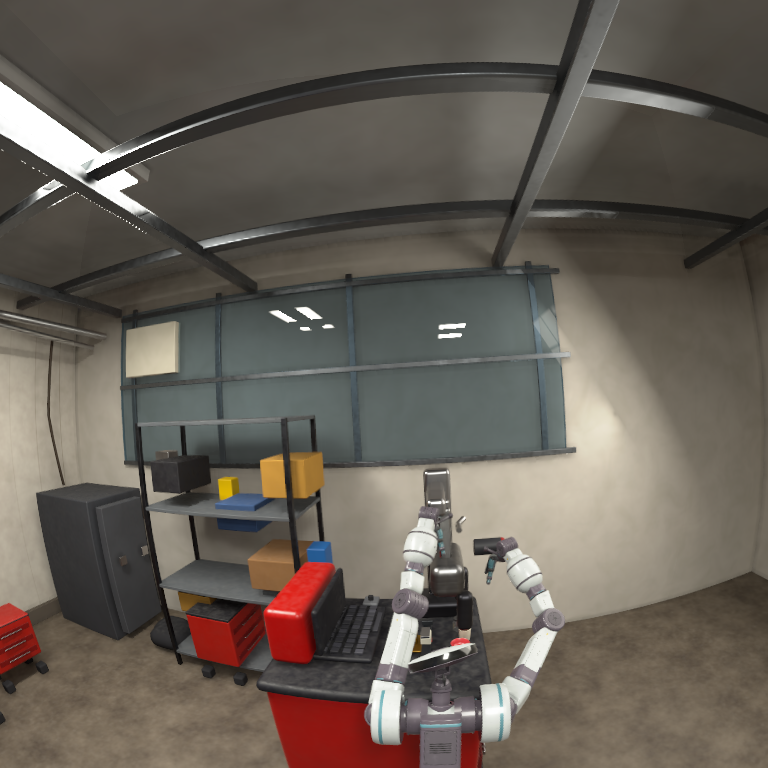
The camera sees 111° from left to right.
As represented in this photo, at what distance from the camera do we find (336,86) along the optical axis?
128.7 centimetres

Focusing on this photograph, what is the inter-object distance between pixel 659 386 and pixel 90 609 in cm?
628.0

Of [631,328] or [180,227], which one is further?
[631,328]

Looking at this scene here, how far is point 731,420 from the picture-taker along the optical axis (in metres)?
3.080

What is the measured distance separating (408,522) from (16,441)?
440.2 cm

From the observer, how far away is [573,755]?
1.515m

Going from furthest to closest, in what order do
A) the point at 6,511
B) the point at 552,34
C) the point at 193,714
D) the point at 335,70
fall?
1. the point at 6,511
2. the point at 193,714
3. the point at 335,70
4. the point at 552,34

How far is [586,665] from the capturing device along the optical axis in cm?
245.4

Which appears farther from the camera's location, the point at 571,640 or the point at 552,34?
the point at 571,640

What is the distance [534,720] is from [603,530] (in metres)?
1.920

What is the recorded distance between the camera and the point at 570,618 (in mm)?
3217

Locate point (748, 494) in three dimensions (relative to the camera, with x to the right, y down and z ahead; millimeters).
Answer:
(4099, 1243, 2992)

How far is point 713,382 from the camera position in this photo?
313.4 cm

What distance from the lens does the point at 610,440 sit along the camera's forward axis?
327.4cm

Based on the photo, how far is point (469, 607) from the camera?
1.689 meters

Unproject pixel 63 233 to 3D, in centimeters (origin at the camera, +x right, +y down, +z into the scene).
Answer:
(-278.4, -130.7, 247.3)

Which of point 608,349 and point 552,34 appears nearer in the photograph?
point 552,34

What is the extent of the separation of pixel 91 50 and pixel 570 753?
4.620 m

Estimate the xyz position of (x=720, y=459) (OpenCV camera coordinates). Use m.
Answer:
(3.564, 0.800, 3.080)

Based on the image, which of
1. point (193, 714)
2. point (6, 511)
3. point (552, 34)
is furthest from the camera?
point (6, 511)

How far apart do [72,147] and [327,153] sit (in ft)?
5.197

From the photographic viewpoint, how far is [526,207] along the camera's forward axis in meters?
2.270

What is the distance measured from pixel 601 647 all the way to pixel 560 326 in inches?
119.02
